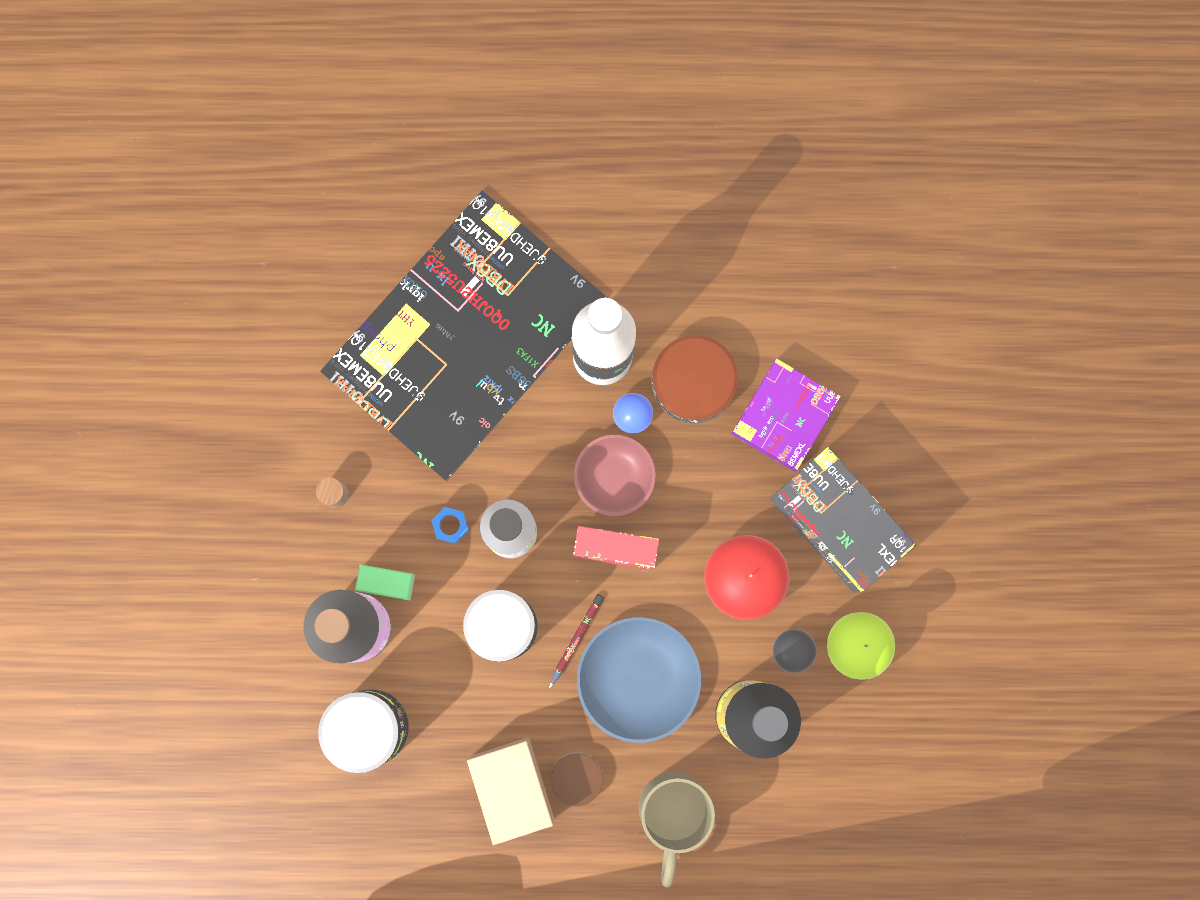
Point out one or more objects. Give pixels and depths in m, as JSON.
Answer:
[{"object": "box", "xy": [616, 548], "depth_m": 1.736}, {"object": "bowl", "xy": [638, 680], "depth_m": 1.795}]

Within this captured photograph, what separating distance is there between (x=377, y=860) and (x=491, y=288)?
57.6 centimetres

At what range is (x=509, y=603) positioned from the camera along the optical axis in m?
1.684

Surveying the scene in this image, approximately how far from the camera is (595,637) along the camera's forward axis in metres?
1.778

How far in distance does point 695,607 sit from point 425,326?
1.278 feet

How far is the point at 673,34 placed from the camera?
6.130 feet

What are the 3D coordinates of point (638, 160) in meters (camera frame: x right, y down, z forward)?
(0.039, -0.295, 1.854)

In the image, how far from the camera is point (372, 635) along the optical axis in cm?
166.7

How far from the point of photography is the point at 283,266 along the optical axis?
1.840 m

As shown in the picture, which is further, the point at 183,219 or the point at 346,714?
the point at 183,219

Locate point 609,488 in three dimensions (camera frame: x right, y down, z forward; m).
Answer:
(0.009, 0.038, 1.815)

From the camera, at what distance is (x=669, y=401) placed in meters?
1.793

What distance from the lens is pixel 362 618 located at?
5.429 ft

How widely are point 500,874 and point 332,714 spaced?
246 millimetres

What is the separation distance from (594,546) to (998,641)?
0.418 metres

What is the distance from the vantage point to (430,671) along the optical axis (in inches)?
70.79
